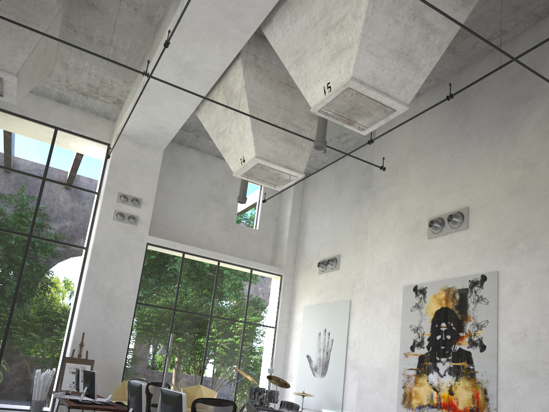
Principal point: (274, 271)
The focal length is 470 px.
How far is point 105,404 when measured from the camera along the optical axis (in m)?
8.39

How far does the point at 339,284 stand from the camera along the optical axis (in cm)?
1345

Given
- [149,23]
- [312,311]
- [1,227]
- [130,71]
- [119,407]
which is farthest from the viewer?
[1,227]

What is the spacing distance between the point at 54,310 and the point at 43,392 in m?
14.4

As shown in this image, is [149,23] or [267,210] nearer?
[149,23]

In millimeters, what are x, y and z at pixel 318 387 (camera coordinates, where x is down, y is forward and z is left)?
(3256, 13220, -1242)

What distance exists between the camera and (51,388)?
2766 cm

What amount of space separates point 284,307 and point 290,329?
28.9 inches

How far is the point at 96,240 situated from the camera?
1281cm

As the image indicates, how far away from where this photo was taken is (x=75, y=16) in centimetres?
1012

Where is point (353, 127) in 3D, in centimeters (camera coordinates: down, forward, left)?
(-252, 826, -139)

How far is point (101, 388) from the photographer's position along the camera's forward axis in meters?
12.3

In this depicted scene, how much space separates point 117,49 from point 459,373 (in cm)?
1029

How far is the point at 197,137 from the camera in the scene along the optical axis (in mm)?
14711

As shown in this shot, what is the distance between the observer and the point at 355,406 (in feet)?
38.6

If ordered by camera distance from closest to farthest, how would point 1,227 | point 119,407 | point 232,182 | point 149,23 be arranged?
point 119,407, point 149,23, point 232,182, point 1,227

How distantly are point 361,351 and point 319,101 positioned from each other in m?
6.07

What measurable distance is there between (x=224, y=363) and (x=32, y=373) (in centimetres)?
1174

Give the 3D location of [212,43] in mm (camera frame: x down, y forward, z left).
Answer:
(-4525, 9359, 1241)

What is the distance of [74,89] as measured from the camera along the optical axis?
12894 mm

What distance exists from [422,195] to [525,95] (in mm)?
2749

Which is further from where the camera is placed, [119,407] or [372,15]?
[119,407]

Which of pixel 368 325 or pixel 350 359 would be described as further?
pixel 350 359
